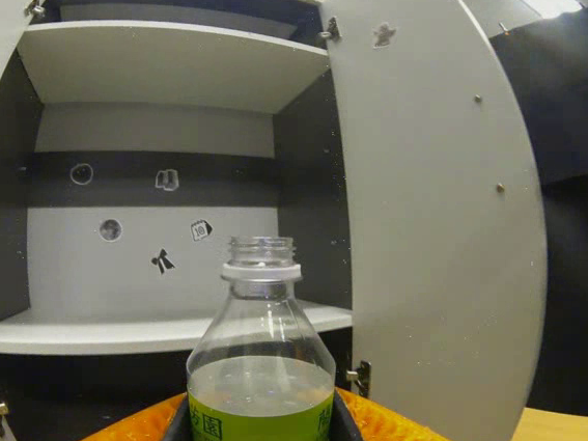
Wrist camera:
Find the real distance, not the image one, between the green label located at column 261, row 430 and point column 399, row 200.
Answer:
about 32.6 centimetres
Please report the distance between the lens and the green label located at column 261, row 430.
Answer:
about 9.1 centimetres
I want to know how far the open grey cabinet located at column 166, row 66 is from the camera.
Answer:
about 46.1 centimetres
